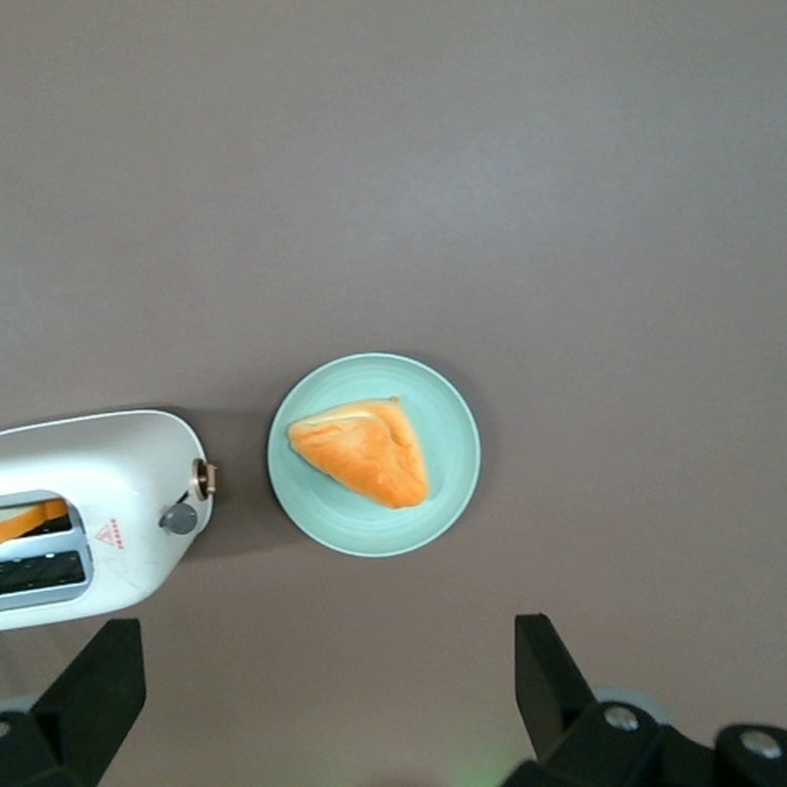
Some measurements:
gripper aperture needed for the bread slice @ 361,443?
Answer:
0.091 m
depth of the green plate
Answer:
0.625 m
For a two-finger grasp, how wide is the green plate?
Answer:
0.201 m
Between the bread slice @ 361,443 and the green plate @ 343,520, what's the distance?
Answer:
0.099 m
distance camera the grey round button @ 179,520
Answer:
0.475 m
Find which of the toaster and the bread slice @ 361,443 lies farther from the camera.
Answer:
the bread slice
